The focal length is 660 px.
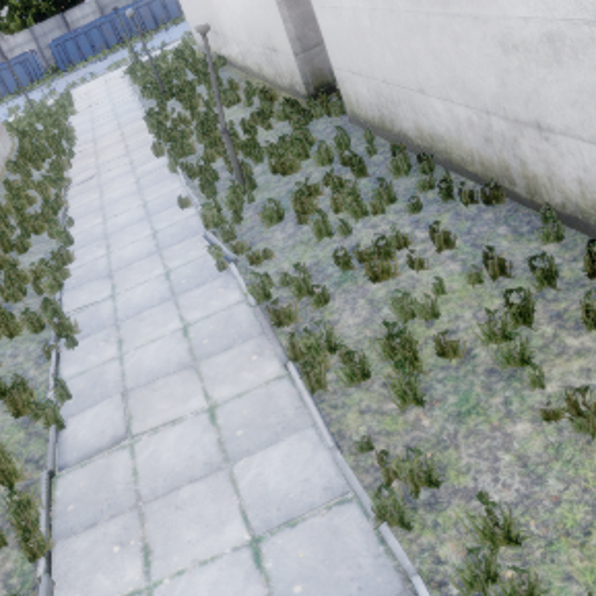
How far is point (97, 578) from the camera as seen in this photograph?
6.19m

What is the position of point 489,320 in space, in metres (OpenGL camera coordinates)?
(1.85, -0.19, -7.22)

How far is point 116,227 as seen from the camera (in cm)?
1384

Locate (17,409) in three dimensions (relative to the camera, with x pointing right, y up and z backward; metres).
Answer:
(-3.87, -1.53, -8.70)

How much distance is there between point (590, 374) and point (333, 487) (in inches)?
99.5

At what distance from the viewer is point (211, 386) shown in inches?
319

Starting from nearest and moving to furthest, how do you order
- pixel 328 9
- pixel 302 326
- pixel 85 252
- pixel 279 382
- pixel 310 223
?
1. pixel 279 382
2. pixel 302 326
3. pixel 310 223
4. pixel 328 9
5. pixel 85 252

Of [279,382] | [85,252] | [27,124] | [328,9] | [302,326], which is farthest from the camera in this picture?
[27,124]

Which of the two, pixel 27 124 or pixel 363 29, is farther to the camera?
pixel 27 124

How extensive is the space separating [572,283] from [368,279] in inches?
89.7

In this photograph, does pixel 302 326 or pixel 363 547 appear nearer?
pixel 363 547

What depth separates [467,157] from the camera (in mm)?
10205

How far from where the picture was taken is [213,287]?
10.2 meters

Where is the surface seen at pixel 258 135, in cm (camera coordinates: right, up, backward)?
(-101, 402, -1594)

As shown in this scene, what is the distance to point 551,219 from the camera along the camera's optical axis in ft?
27.4

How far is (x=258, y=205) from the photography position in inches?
485

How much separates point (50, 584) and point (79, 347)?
14.3 feet

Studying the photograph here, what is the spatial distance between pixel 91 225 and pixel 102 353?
19.1 ft

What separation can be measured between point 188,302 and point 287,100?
8.48 meters

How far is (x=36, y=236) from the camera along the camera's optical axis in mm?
15233

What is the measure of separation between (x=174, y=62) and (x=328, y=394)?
82.1 ft

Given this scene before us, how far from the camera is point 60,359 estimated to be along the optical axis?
9.79 m

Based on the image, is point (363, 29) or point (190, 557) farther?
point (363, 29)
